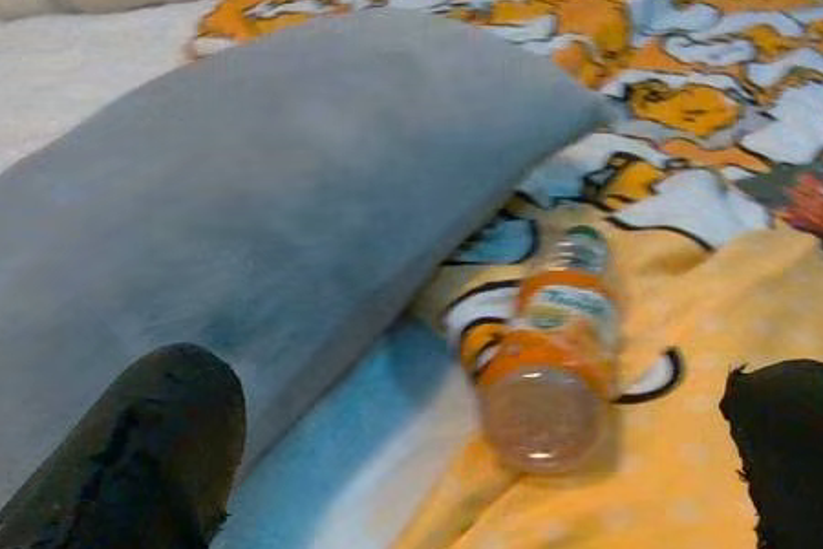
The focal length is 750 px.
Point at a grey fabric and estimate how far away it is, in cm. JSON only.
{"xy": [255, 207], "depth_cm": 32.9}
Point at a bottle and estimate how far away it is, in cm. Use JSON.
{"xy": [547, 381], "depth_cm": 30.6}
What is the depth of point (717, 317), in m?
0.376
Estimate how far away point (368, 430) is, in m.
0.398
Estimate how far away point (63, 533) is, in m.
0.062
